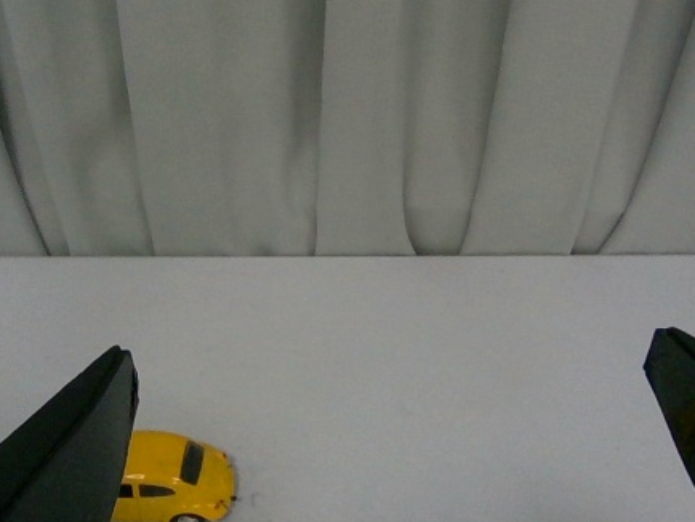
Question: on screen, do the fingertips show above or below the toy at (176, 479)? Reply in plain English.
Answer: In the picture, the fingertips are above the toy at (176, 479).

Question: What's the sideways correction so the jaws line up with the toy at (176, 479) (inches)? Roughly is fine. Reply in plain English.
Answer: Lining my fingers up with the toy at (176, 479) takes a sideways move of 3 in to the left.

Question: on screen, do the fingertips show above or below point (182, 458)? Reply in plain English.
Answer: In the picture, the fingertips are above point (182, 458).

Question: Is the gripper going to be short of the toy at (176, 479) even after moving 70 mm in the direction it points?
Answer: yes

